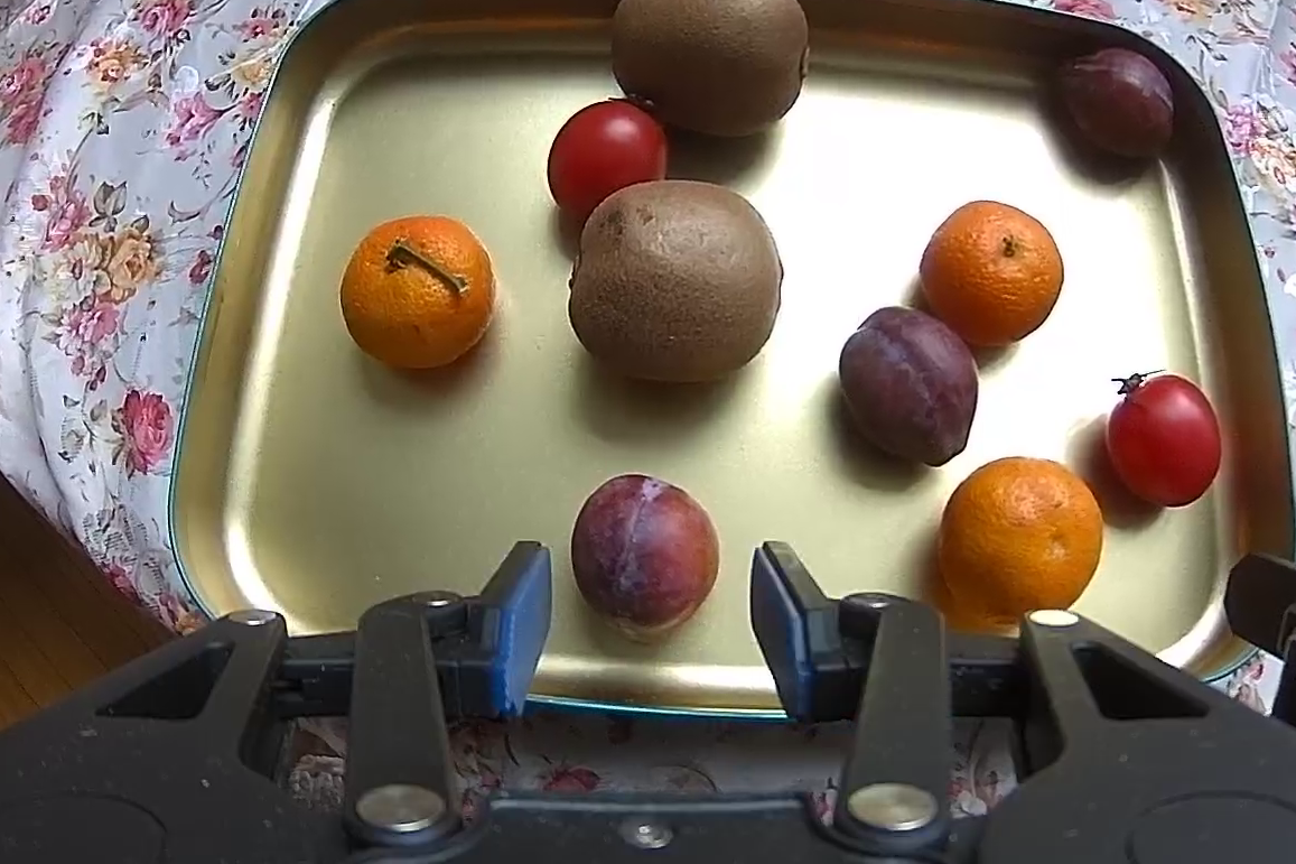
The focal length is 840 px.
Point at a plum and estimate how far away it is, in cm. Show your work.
Position in the image: (645, 544)
Edge pixels: (588, 497), (697, 606)
Size in pixels = √((697 - 588)² + (606 - 497)²) = 154 px
Physical size ≈ 3.8 cm
Distance from the camera = focal length · physical size / size in pixels = 840 · 3.8 / 154 = 20.7 cm
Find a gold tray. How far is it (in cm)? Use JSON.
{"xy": [335, 483], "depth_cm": 23.0}
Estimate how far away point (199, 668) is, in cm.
8.3
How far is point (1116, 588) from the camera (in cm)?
21.1
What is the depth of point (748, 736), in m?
0.207
